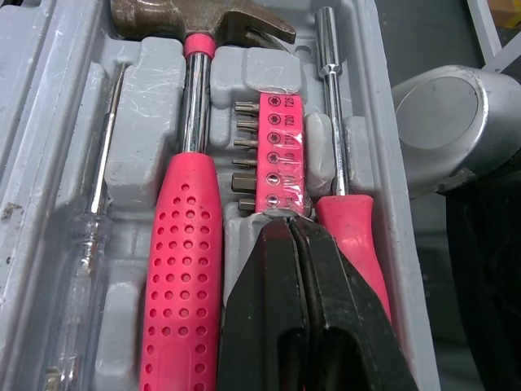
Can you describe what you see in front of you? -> I'm looking down into a grey moulded plastic tool case. It holds a hammer with a pink dimpled grip, a pink holder full of bits, a pink-handled driver with a metal shaft, and a slim tool with a clear handle. My black gripper reaches in from the bottom, and a rounded silver-grey object sits outside the case on the right.
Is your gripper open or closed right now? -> Closed, or very nearly
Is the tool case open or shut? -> Open
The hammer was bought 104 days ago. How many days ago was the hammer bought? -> 104 days ago
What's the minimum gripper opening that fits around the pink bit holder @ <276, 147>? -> about 0.016 meters
